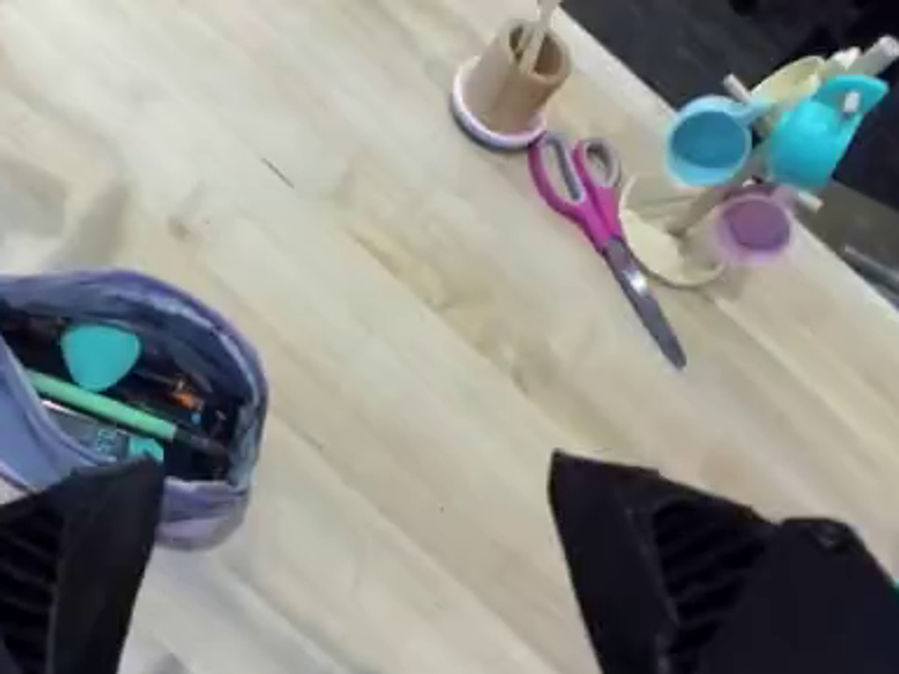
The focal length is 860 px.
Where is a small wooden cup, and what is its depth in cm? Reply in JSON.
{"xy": [510, 92], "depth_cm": 61.4}
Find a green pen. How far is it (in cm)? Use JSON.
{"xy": [73, 395], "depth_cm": 46.0}
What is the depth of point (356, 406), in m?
0.554
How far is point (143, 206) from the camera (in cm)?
55.6
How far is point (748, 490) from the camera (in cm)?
62.1
